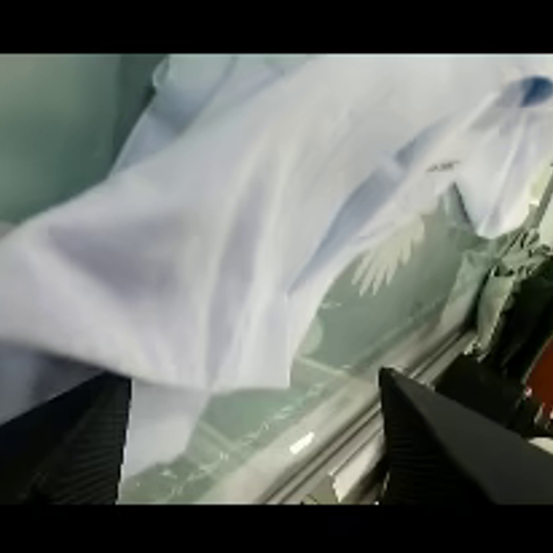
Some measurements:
the spot at pixel x=551, y=259 observed depth: 0.739 m.
camera range to the spot at pixel x=302, y=382: 0.357 m.
distance between the spot at pixel x=302, y=382 and the spot at pixel x=245, y=463: 0.054 m.
the spot at pixel x=455, y=398 z distance from camera: 0.595 m.
estimated depth of the spot at pixel x=401, y=366: 0.528 m.
distance the spot at pixel x=455, y=398 to the spot at pixel x=312, y=487: 0.228 m.
the spot at pixel x=312, y=487 depth estimate: 0.417 m.
distance the spot at pixel x=401, y=366 to the spot at pixel x=20, y=197: 0.420 m.
